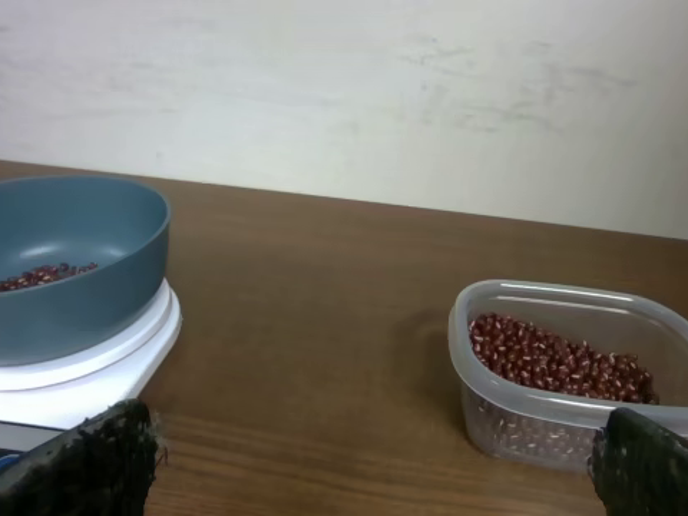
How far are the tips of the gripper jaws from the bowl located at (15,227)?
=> 15.0 inches
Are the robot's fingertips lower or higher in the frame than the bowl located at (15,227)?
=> lower
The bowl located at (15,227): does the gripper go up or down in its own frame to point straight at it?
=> down
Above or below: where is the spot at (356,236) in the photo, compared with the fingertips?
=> above
